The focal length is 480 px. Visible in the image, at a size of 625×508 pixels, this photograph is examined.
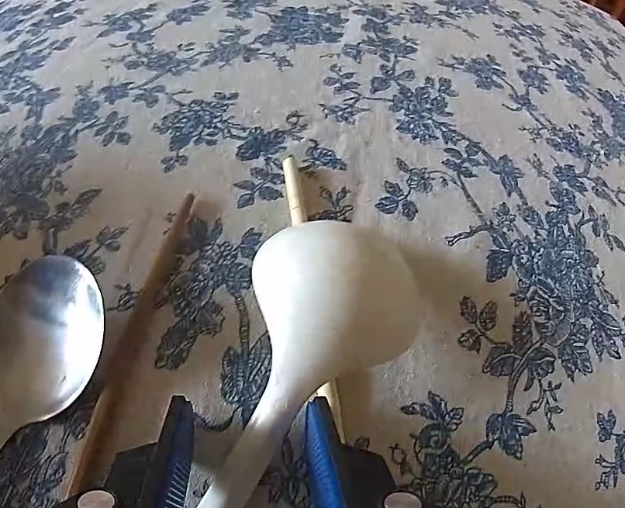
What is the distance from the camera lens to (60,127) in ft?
0.65

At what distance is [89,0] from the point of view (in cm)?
29.8

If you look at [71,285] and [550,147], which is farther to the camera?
[550,147]

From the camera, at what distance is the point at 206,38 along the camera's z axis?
25.7cm

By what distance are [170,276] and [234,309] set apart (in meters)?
0.03

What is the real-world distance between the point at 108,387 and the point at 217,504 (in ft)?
0.16

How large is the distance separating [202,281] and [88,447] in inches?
2.52

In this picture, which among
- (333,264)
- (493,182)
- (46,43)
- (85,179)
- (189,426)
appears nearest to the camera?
(189,426)

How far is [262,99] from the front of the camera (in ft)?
0.72

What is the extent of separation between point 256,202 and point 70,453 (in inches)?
4.26

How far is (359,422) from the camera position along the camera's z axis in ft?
0.42

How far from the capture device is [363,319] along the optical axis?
0.12 metres

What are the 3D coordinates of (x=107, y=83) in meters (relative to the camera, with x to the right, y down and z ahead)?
(-0.104, -0.091, 0.222)

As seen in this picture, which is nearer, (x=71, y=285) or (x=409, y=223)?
(x=71, y=285)

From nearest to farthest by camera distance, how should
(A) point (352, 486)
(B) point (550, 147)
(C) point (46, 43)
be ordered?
(A) point (352, 486), (B) point (550, 147), (C) point (46, 43)

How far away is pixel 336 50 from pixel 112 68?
126 millimetres

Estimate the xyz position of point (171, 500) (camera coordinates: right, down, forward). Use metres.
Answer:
(-0.026, 0.047, 0.080)

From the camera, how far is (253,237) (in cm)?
16.6

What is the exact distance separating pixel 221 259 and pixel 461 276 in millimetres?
85

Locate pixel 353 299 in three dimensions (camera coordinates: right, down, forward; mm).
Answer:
(11, 12, 124)

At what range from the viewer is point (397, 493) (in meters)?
0.08

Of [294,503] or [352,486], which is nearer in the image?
[352,486]

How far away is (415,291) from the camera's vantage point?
140mm
